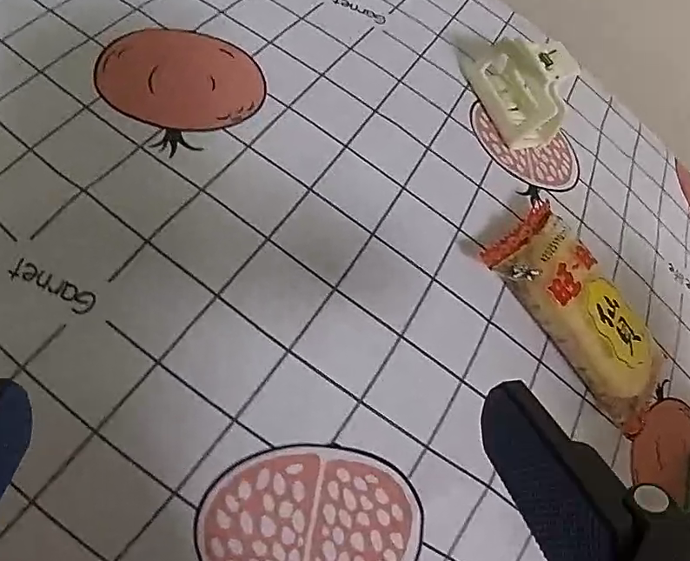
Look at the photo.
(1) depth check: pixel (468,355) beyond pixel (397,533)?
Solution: Yes.
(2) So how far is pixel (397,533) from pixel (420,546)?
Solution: 10 millimetres.
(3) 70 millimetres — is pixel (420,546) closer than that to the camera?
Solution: No.
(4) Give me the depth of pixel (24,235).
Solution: 154 millimetres.
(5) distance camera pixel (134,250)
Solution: 167 millimetres.
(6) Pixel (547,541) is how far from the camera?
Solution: 83 millimetres.
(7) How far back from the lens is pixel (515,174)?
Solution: 254 millimetres.
